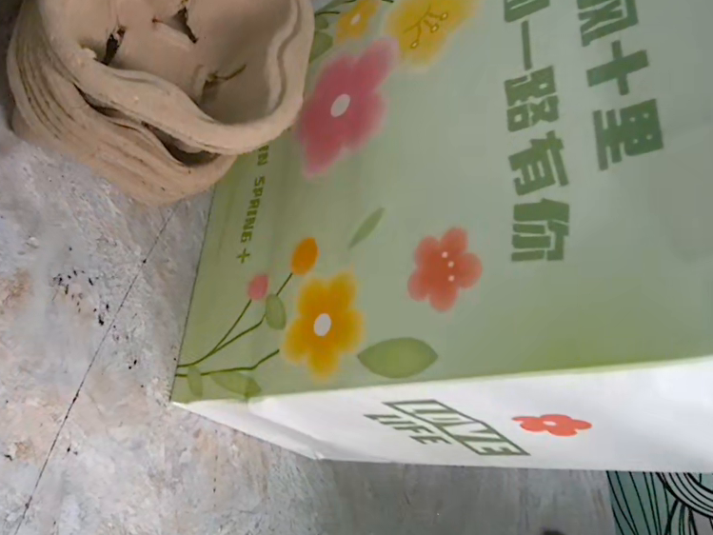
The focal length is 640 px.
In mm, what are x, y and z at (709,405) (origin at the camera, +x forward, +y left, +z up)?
(215, -99, -35)

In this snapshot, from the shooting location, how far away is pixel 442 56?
27.3cm

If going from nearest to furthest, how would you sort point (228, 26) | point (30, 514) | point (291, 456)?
point (30, 514) → point (228, 26) → point (291, 456)

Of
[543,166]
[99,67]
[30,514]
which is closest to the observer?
[99,67]

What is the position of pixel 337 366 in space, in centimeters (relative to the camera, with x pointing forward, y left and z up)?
(25.5, 1.0, -3.5)

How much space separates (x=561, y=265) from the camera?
0.21 metres

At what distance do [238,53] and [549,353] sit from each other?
169mm

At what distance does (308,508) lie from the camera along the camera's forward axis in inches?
15.07

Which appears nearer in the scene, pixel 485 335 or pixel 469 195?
pixel 485 335

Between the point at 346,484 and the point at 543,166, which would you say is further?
the point at 346,484

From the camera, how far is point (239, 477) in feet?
1.13

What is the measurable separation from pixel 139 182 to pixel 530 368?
0.16 meters

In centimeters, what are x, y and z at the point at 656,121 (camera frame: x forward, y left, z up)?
(20.7, -8.6, 4.2)

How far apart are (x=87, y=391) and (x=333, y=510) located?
18.0 centimetres

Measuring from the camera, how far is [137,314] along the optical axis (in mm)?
306

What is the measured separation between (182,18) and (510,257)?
0.17 m

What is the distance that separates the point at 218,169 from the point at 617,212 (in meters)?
0.15

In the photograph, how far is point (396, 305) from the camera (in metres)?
0.25

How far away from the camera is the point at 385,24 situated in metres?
0.31

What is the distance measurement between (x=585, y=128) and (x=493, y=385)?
8.3 cm

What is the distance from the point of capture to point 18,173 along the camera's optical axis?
262mm

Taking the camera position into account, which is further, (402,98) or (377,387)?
(402,98)

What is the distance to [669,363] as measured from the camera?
18.8cm
